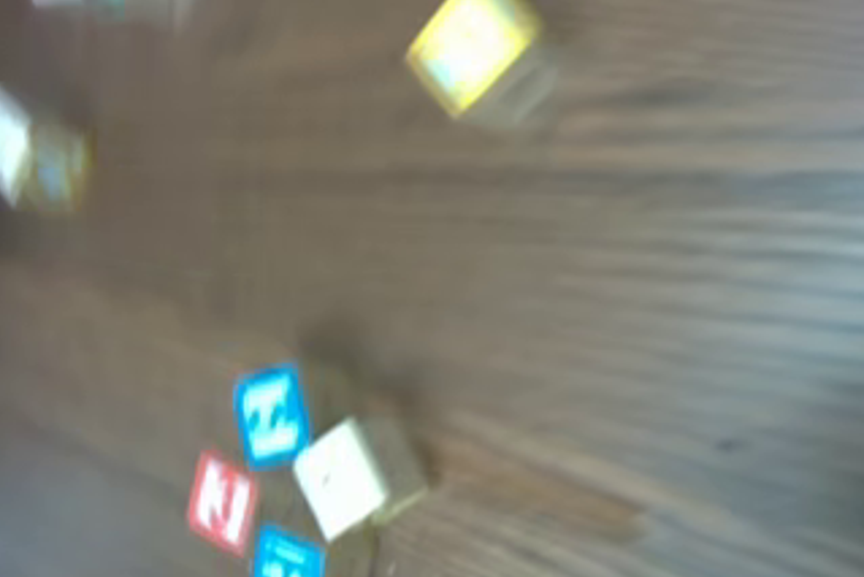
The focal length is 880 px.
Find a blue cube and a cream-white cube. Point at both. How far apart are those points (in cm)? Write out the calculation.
Blue cube: pixel (291, 559), depth ≈ 31.1 cm
Cream-white cube: pixel (356, 467), depth ≈ 29.4 cm
Gap in the image plane ≈ 4.4 cm
Depth gap = 31.1 - 29.4 = 1.7 cm
Total distance = √(gap in the image plane² + depth gap²) = √(4.4² + 1.7²) = 4.7 cm
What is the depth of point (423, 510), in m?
0.321
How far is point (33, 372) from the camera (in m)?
0.415
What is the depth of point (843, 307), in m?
0.252
